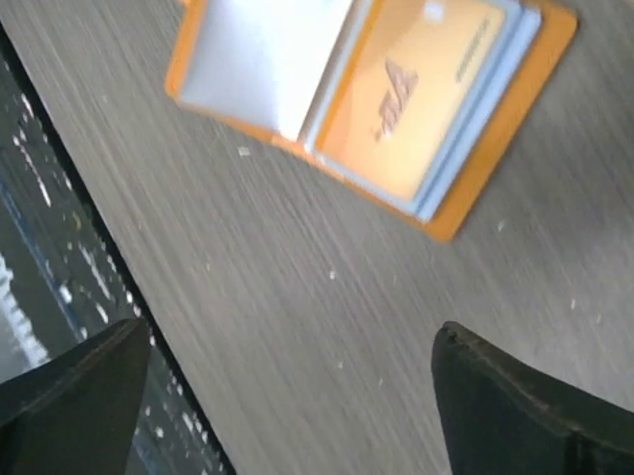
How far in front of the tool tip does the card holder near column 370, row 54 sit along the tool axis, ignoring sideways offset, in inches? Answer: About 6 in along the axis.
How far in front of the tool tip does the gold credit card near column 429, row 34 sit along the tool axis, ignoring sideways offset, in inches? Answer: About 5 in along the axis.
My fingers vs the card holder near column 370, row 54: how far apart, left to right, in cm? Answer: 3 cm right.
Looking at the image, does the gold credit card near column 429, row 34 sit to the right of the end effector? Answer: yes
